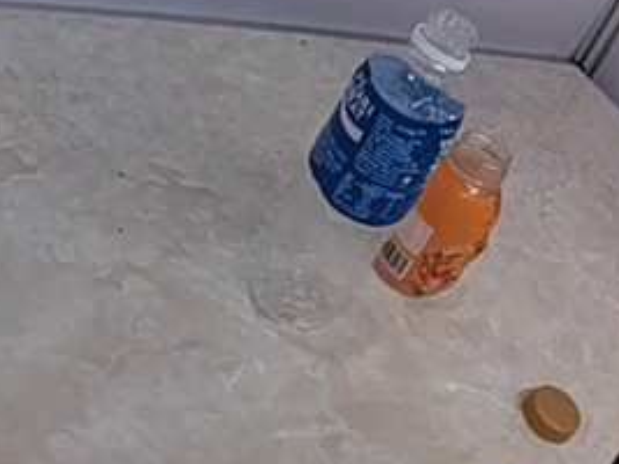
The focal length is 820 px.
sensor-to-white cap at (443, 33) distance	39.3 centimetres
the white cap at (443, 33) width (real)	3.0 centimetres
